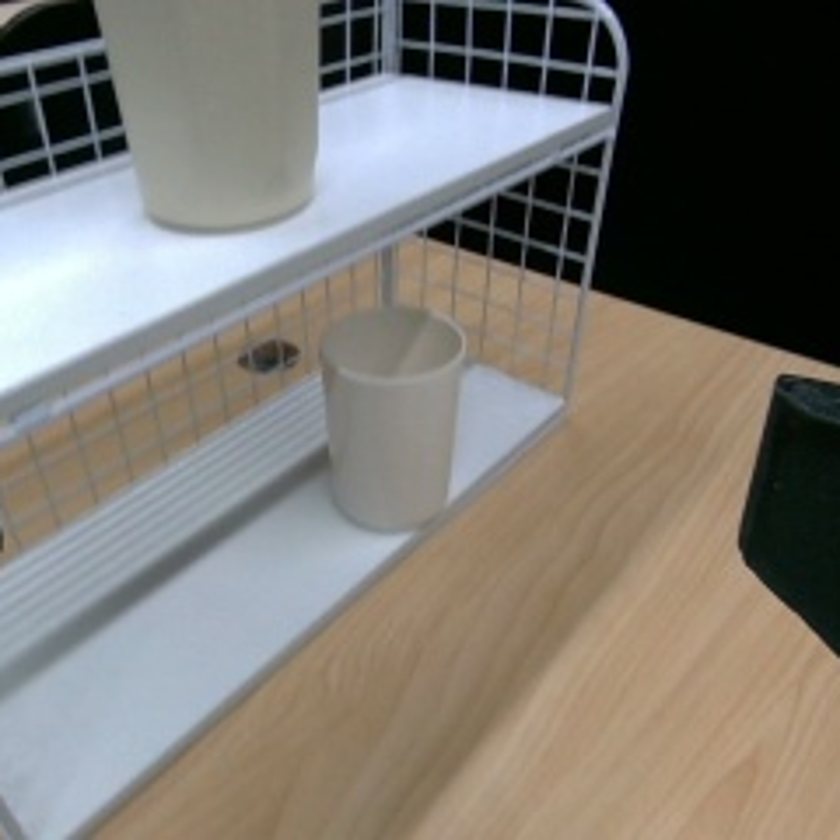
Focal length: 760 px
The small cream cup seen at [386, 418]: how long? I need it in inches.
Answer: 4.6
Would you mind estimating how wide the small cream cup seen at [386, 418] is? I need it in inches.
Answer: 2.5
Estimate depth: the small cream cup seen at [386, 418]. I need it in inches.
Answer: 14.2
